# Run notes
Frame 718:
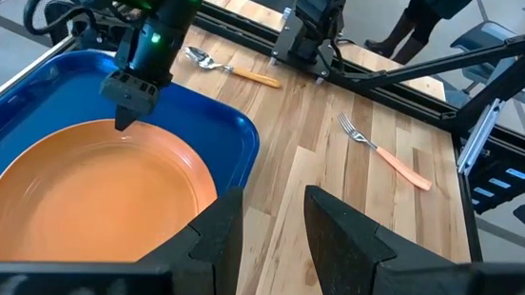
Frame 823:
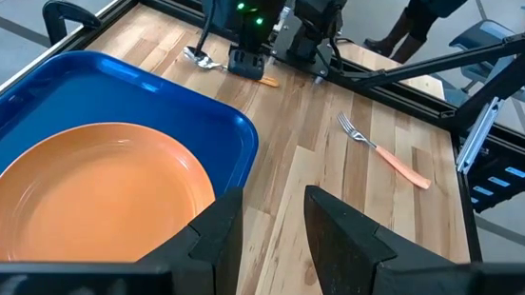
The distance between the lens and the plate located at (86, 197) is 15 inches.
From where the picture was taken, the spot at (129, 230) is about 15 inches away.
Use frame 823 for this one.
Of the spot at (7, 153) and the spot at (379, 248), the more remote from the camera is the spot at (7, 153).
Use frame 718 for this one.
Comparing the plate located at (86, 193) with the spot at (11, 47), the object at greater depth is the spot at (11, 47).
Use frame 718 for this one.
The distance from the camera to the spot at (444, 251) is 20 inches.
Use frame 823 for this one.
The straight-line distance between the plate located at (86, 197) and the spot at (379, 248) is 16 inches.
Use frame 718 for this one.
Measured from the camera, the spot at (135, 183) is 16 inches away.
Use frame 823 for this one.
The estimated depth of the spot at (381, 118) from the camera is 26 inches.
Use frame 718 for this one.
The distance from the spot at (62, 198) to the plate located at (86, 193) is 1 inch.
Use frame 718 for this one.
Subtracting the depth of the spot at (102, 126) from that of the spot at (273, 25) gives 12 inches.
